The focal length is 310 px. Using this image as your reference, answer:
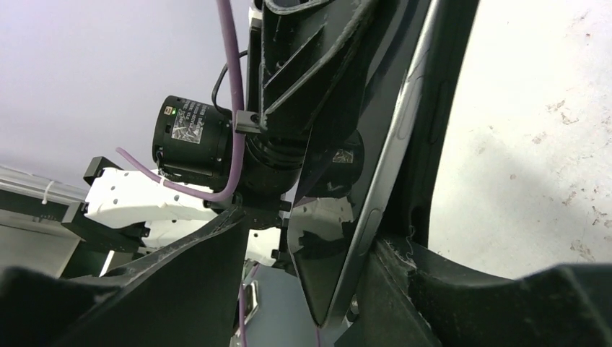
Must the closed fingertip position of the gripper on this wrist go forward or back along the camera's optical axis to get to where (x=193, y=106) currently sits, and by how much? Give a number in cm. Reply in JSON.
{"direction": "forward", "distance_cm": 9.2}

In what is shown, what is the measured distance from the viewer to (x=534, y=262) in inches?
12.16

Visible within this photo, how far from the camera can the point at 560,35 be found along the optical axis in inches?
14.18

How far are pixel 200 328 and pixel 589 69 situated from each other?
1.410 ft

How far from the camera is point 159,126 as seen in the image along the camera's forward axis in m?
0.228

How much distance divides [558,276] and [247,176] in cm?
23.8

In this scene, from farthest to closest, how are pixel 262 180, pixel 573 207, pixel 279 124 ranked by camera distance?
pixel 573 207 > pixel 262 180 > pixel 279 124

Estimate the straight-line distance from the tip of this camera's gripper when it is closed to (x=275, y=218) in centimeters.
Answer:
15.5

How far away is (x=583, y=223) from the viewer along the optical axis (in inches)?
11.21

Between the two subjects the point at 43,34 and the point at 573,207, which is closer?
the point at 573,207

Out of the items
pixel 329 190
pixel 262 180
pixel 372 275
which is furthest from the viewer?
pixel 262 180

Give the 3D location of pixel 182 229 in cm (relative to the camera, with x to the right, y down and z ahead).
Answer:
(-17.5, 8.1, 44.9)

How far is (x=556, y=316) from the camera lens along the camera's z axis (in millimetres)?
35

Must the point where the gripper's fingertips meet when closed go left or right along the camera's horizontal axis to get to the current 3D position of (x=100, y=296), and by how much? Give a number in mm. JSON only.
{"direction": "left", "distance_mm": 26}

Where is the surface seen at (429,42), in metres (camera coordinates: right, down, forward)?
(0.032, -0.033, 0.080)

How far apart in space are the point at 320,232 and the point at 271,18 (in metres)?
0.119

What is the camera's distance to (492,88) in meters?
0.418

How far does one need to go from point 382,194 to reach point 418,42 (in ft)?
0.142

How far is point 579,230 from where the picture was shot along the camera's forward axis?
0.285 meters

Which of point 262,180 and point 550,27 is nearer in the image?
point 262,180

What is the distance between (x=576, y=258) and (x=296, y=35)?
0.315 metres

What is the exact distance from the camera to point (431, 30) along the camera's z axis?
7.8 centimetres

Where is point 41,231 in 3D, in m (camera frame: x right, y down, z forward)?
(-2.340, 0.522, 2.760)

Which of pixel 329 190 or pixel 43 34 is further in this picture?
pixel 43 34

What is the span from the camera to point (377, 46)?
10.1 centimetres

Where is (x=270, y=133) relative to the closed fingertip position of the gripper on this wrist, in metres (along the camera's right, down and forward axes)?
(-0.014, -0.038, 0.010)
